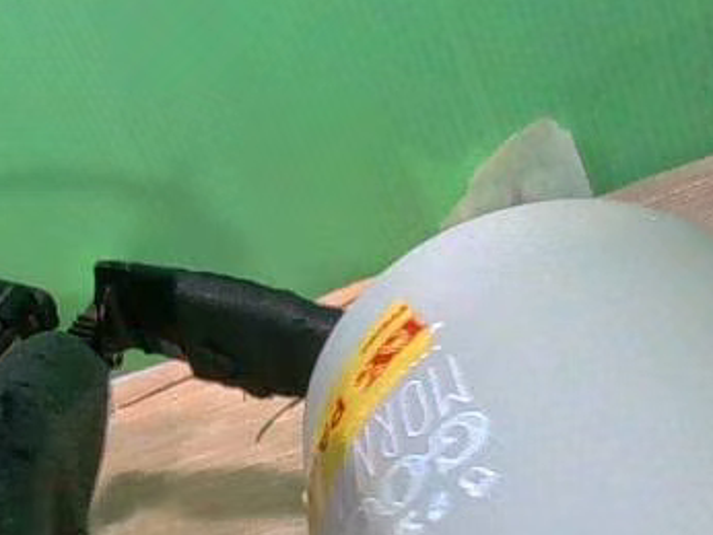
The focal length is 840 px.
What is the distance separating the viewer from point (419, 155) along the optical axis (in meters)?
0.26

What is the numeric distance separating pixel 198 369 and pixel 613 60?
148mm

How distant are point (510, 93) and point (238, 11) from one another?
0.08 m

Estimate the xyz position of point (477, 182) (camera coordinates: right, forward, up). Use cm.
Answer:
(3.6, 26.4, 2.6)

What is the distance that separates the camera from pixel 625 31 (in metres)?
0.24

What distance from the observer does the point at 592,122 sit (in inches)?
10.00

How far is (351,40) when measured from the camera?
0.25 meters

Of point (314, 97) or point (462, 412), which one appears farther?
point (314, 97)

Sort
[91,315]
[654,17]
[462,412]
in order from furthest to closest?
[654,17]
[91,315]
[462,412]

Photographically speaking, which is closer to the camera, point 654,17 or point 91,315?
point 91,315

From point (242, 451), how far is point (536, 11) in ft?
0.49

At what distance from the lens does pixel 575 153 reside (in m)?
0.26

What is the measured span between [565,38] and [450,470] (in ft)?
0.64

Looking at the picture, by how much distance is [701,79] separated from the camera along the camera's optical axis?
0.25 metres

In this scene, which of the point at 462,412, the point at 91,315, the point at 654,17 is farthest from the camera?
the point at 654,17

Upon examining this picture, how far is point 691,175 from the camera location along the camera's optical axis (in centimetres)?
25.4

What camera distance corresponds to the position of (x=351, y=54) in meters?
0.25

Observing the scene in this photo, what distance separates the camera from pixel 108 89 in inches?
10.21

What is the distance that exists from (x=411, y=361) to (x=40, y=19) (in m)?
0.20

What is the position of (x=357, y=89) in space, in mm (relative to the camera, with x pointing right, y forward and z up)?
(0, 255, 53)

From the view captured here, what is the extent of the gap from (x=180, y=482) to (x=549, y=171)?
14.5 cm

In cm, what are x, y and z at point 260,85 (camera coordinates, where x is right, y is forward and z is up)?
(-3.0, 25.6, 5.5)
